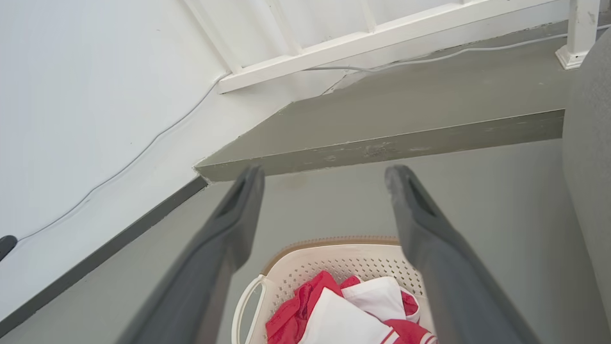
| lens-to-point (358, 38) distance | 0.67m. |
| camera depth of point (262, 38) | 0.88m. |
| point-to-point distance point (441, 297)–point (62, 129) | 0.95m. |
| depth at point (441, 297) | 0.07m. |
